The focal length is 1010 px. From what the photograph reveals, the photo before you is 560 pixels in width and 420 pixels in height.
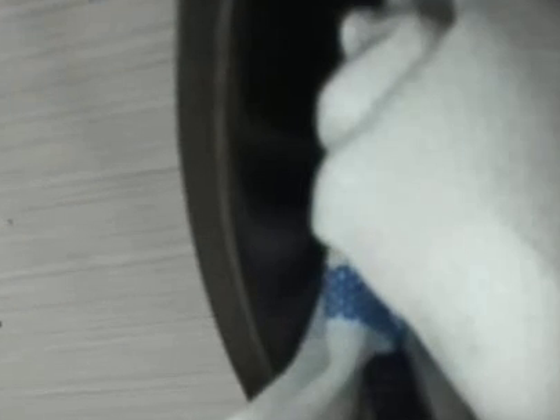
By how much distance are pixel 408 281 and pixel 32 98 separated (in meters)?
0.101

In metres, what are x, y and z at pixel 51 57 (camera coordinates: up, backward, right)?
(0.029, -0.199, -0.044)

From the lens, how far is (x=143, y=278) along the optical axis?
23.3 centimetres

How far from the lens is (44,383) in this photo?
0.876 ft

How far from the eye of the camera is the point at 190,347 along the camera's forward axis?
0.245 meters

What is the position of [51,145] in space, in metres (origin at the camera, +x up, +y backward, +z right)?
(0.013, -0.214, -0.048)

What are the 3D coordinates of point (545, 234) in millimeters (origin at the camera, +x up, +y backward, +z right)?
(-3, -134, 35)

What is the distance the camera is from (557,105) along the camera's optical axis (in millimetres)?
141

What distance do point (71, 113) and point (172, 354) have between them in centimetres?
7.1

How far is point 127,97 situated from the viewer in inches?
7.94

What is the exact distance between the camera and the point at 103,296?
0.240 meters

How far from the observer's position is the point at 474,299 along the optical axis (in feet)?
0.437

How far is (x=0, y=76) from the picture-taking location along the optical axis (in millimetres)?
205

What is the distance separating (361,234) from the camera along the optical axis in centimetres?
14.3

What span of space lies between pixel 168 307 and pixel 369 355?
0.089 m
